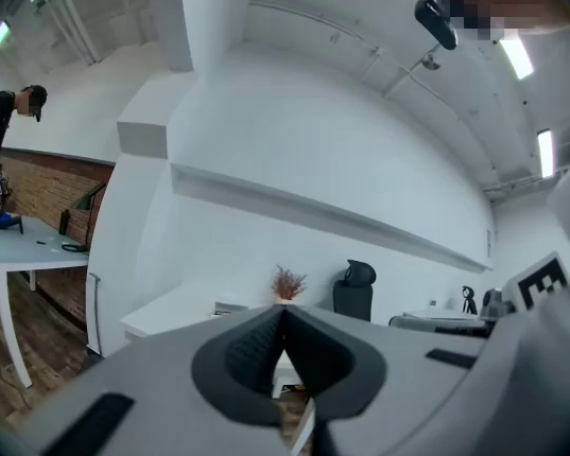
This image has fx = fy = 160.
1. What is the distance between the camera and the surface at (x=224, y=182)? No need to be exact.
1.01 m.
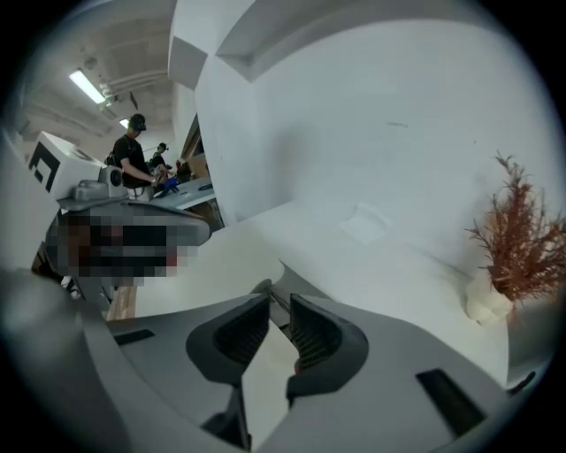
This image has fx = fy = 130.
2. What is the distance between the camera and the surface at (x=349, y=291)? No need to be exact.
0.21 m.
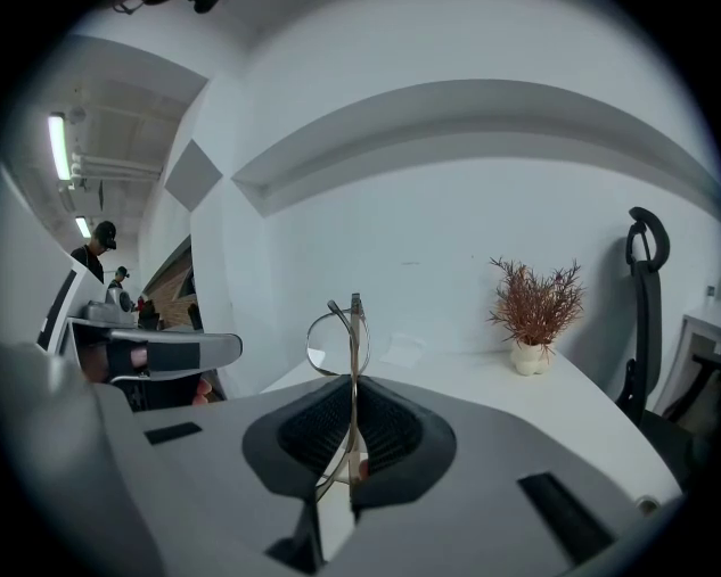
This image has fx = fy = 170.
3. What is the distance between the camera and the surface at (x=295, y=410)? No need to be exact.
0.06 m.
